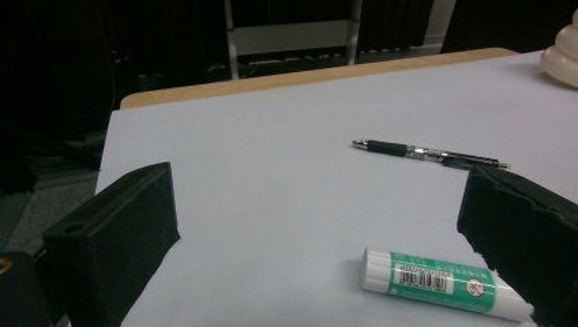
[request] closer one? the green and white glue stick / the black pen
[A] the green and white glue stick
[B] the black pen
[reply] [A]
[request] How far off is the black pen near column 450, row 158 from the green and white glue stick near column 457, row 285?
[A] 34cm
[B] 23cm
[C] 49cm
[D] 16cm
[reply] [D]
